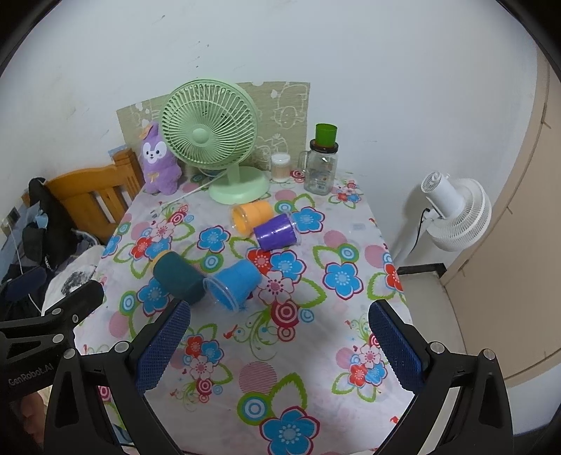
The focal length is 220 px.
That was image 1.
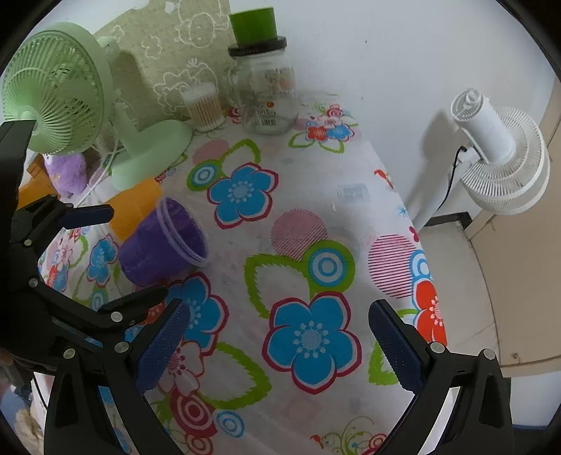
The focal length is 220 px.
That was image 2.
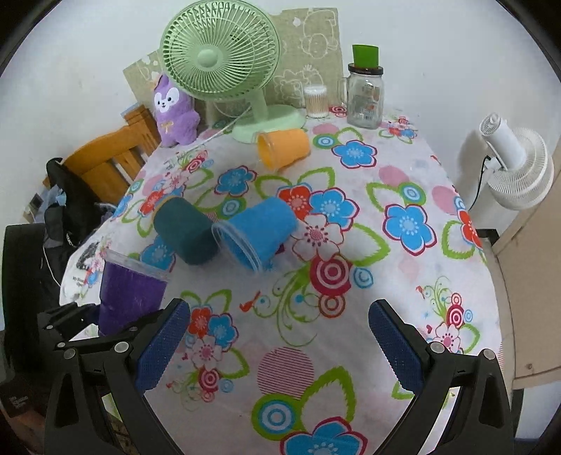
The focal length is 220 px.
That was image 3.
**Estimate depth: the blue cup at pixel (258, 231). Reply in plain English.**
Somewhere near 0.221 m.

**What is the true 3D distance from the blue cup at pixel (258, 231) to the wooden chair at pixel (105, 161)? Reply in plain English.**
Around 0.831 m.

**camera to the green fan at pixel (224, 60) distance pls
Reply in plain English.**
Roughly 0.242 m from the viewpoint.

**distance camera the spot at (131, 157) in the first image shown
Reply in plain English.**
It's roughly 0.553 m from the lens.

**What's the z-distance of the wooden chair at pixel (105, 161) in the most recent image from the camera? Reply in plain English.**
I'd say 0.609 m.

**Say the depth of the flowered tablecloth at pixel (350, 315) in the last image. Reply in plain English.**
It's about 0.212 m away.

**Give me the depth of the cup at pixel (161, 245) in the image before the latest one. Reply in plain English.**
Roughly 0.155 m.

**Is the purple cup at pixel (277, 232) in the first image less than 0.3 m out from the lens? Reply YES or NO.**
NO

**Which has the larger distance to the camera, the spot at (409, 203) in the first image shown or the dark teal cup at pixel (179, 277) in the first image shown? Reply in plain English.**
The spot at (409, 203) in the first image shown is farther.

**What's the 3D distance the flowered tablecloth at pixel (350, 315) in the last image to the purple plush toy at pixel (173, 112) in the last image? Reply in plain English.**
That's roughly 0.571 m.

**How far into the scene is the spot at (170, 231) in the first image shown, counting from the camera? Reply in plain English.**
Its depth is about 0.488 m.

